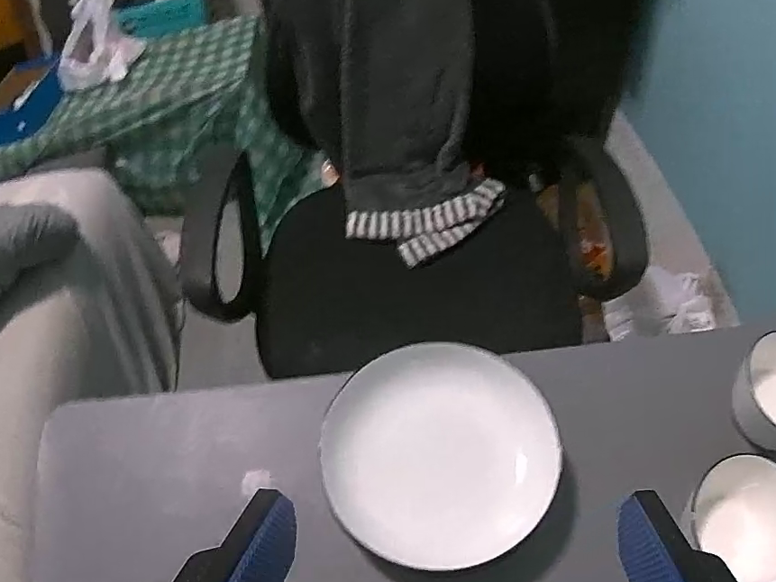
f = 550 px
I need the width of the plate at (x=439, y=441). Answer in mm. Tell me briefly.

I'd estimate 173 mm.

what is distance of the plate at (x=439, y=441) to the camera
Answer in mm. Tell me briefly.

425 mm from the camera.

